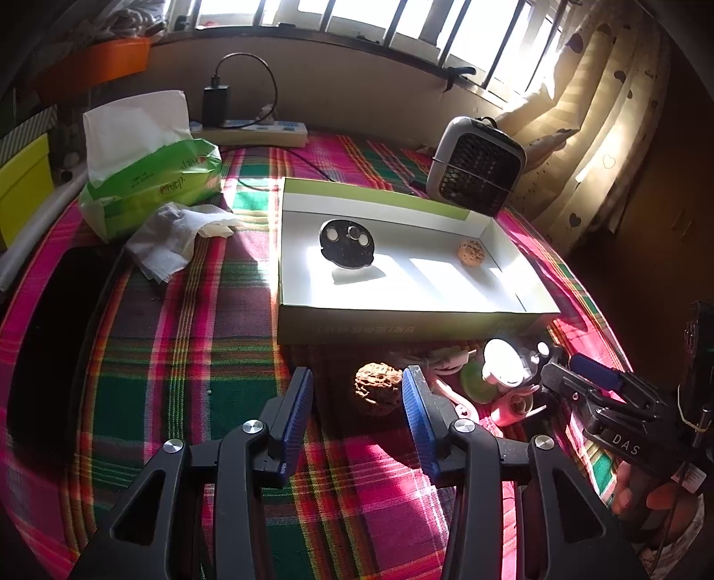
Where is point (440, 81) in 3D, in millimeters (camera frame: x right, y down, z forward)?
(192, -509, 455)

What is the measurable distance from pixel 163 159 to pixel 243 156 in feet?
0.487

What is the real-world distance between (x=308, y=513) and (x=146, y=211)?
23.4 centimetres

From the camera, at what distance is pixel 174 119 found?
17.2 centimetres

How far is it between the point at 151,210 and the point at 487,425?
295mm

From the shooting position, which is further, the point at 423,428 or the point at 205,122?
the point at 205,122

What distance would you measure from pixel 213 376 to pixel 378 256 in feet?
0.522

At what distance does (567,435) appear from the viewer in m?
0.160

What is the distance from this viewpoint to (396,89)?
0.460m

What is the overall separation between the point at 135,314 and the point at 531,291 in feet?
1.099

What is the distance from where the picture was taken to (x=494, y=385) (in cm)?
15.8

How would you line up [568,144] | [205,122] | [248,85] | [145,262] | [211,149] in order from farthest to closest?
[568,144]
[248,85]
[205,122]
[211,149]
[145,262]

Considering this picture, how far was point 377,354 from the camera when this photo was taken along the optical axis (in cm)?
16.6

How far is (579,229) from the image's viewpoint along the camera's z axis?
69.4cm

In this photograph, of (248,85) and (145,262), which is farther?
(248,85)

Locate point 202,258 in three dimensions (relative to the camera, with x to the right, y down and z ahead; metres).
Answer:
(-0.114, -0.033, 0.180)

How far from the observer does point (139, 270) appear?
15.6 cm

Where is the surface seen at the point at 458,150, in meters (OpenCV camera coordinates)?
(0.125, -0.188, 0.282)

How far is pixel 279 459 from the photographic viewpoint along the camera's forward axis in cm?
6.8

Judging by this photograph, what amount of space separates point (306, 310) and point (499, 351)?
119mm

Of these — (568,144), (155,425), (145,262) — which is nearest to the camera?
(155,425)

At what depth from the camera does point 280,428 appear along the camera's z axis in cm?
7.8

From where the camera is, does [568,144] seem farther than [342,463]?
Yes
